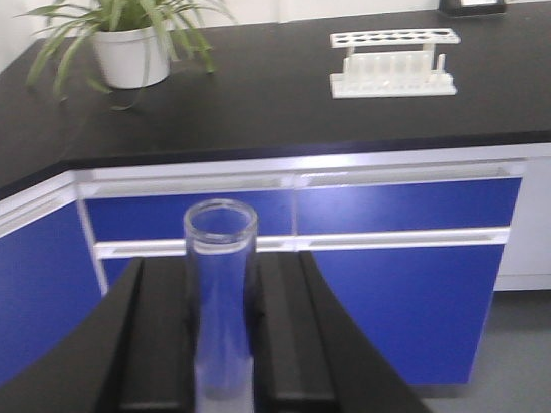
Operator: I'm curious how wide the white pot is. Give it in inches. Digits only.
Robot: 5.6
